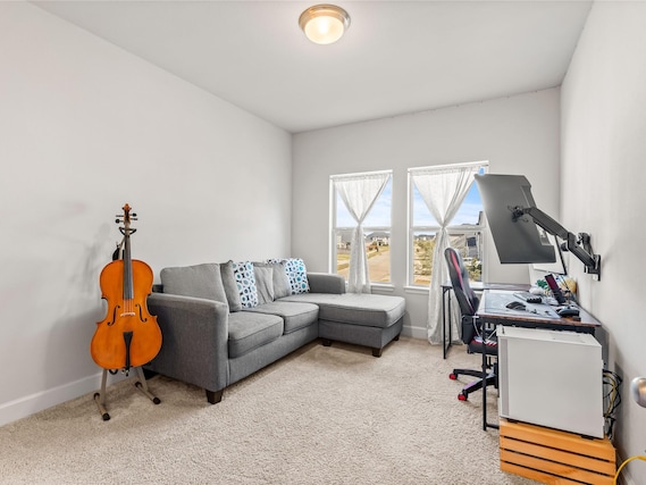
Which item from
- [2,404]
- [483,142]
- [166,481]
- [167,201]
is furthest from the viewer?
[483,142]

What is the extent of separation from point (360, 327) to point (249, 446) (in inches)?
68.5

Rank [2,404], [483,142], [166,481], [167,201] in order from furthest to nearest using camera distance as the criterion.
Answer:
[483,142] > [167,201] > [2,404] > [166,481]

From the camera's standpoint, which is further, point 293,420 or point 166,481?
point 293,420

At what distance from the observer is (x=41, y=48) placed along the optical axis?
7.36 feet

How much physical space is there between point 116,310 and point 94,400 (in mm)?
755

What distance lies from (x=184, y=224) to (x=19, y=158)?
135cm

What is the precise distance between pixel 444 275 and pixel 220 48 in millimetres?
3192

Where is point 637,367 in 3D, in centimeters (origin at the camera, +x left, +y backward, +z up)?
(-136, -154, -54)

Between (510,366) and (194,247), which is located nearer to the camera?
(510,366)

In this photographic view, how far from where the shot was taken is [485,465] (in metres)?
1.82

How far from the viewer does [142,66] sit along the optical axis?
9.54 feet

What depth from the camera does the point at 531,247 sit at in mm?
2064

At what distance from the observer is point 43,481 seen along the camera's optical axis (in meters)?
1.59

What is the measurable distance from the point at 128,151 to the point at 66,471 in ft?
7.38

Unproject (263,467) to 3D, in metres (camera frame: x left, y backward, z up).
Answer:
(0.31, -1.75, -1.16)

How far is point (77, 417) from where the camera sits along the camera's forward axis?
216 centimetres

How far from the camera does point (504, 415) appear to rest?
185cm

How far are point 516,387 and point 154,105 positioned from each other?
343cm

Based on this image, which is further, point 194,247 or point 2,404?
point 194,247

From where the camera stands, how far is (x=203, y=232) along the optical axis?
3521 millimetres

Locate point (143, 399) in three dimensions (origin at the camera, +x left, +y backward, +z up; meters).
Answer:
(1.30, -2.42, -1.13)

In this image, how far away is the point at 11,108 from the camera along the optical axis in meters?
2.11
